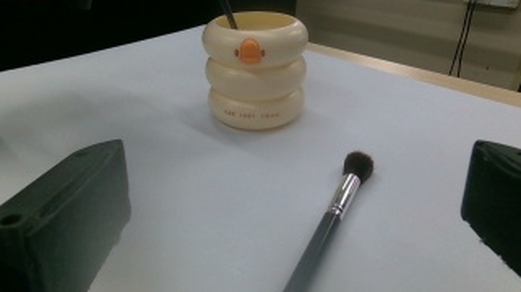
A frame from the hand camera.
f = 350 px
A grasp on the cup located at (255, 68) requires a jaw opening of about 0.10 m.
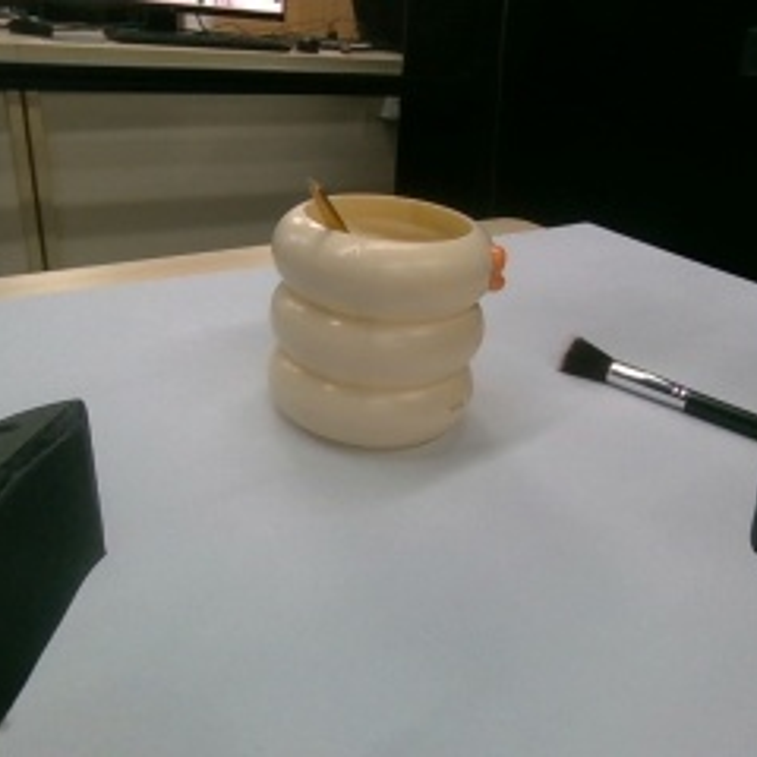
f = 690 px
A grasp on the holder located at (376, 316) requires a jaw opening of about 0.09 m.
